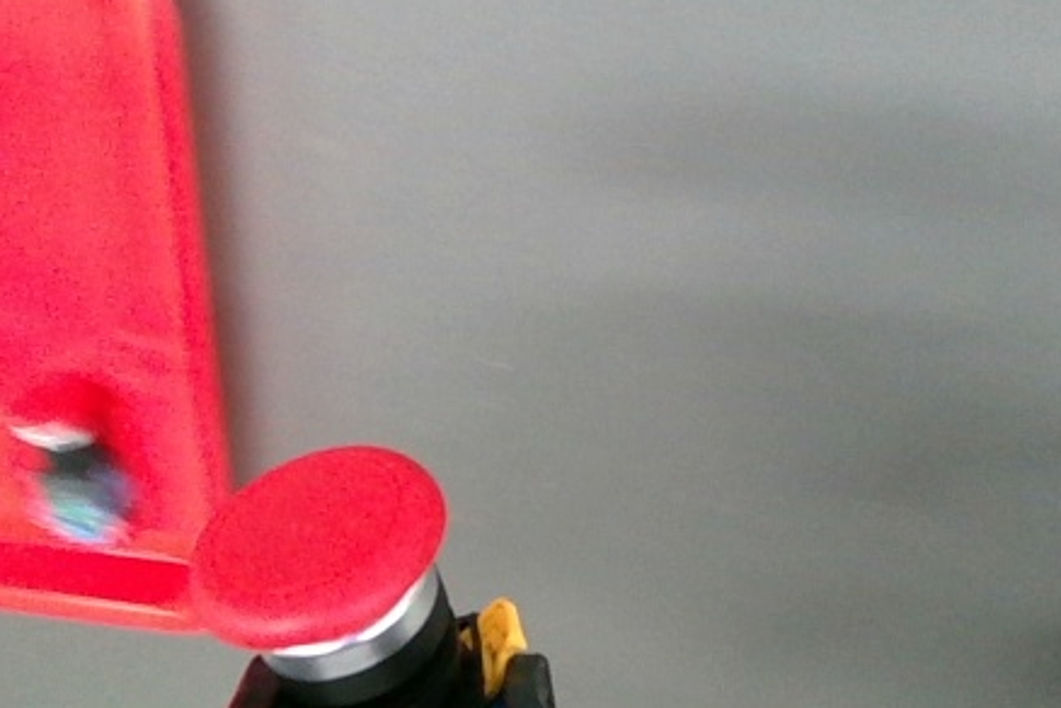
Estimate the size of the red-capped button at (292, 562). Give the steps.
Real size ≈ 3.6 cm
Edges: (199, 610), (439, 489)
Size in the image = √((439 - 199)² + (610 - 489)²) = 269 px
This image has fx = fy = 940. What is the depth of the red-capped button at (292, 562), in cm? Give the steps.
Distance = focal length · real size / size in the image = 940 · 3.6 / 269 = 12.6 cm
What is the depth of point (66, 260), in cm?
41.6
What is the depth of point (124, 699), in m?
0.549
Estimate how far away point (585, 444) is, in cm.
42.0
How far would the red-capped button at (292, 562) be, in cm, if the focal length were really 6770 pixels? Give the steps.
Distance = focal length · real size / size in the image = 6770 · 3.6 / 269 = 90.6 cm
